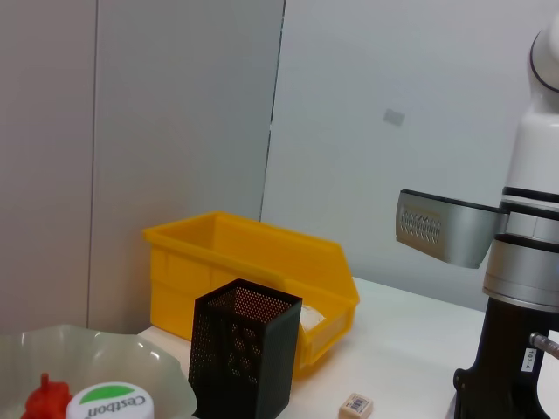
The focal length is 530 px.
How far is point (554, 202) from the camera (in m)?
0.376
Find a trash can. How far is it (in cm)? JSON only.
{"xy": [252, 278], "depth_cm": 53.0}
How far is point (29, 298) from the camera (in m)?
0.504
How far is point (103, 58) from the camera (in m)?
0.526
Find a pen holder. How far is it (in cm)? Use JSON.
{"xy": [240, 358], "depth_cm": 44.2}
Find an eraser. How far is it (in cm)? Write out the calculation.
Location: (355, 405)
Edges: (341, 405), (372, 405)
Size in pixels = 372 - 341 = 31 px
Physical size ≈ 3.0 cm
Depth = focal length · physical size / size in pixels = 530 · 3.0 / 31 = 51.3 cm
